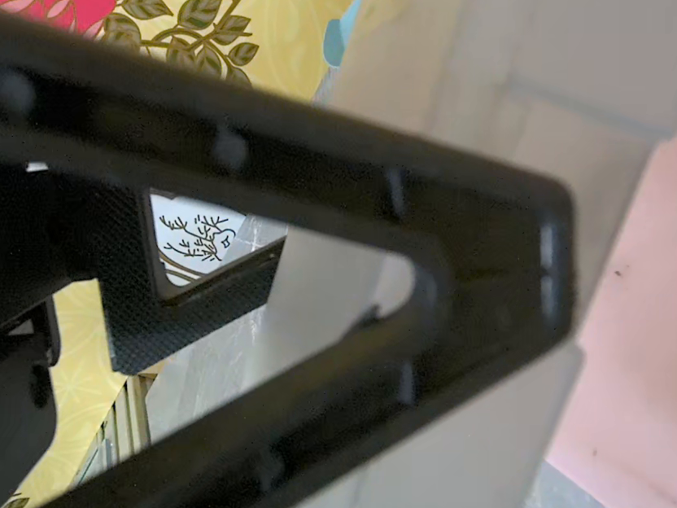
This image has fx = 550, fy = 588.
Q: Compare the depth of point (24, 2) and point (222, 294); which is closer to the camera?
A: point (222, 294)
Q: Need depth of point (111, 6) from the camera.
A: 46.9 cm
Q: Quick check: how far is point (222, 294) from point (174, 319)?
A: 1.4 cm
Q: If I'm looking through this camera, how far away is point (232, 297)?
A: 13.8 cm
Q: From the camera's point of view, is point (144, 38) or point (174, 319) farther away?
A: point (144, 38)
Q: How far would I have to move to get from point (232, 297) to point (144, 38) in a straight line?
A: 42.9 cm
Q: Find the distance between point (111, 6) and point (24, 2).
A: 7.0 cm
Q: Looking at this photo, what's the depth of point (163, 3)?
A: 48.6 cm
